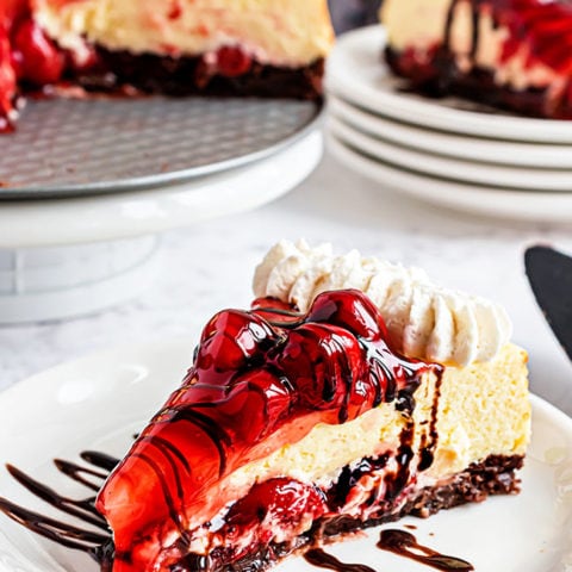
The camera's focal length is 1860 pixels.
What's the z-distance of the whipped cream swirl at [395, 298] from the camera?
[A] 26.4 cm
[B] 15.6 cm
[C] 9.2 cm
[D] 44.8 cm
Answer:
[D] 44.8 cm
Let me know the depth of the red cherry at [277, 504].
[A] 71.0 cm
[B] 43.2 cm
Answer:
[B] 43.2 cm
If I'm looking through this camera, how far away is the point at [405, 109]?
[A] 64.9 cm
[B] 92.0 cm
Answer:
[A] 64.9 cm
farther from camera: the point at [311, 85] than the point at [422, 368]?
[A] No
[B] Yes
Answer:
[B] Yes
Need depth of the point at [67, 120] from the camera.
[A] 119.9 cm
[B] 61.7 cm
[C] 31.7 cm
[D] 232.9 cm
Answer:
[B] 61.7 cm
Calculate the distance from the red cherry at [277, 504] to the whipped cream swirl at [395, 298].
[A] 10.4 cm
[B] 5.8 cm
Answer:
[B] 5.8 cm
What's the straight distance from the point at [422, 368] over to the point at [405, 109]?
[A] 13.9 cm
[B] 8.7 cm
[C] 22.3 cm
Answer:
[C] 22.3 cm
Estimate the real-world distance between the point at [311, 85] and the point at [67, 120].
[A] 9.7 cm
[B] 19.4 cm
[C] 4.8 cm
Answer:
[A] 9.7 cm
